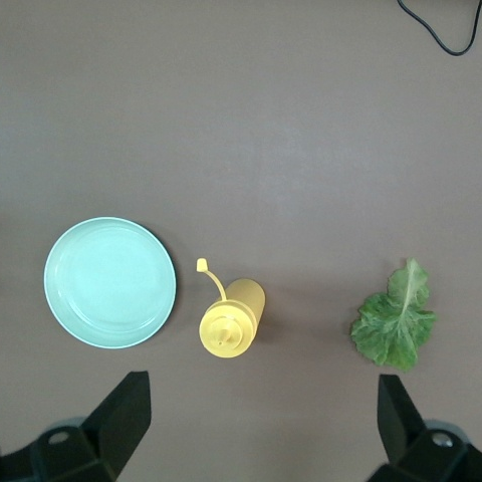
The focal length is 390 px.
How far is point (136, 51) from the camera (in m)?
0.569
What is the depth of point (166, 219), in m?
0.589
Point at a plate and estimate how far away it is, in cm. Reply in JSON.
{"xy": [108, 273], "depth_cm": 58.9}
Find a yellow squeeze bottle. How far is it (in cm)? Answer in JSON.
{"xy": [229, 321], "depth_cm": 42.6}
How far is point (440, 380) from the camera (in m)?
0.604
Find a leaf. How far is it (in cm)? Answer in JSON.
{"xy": [390, 330], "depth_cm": 58.1}
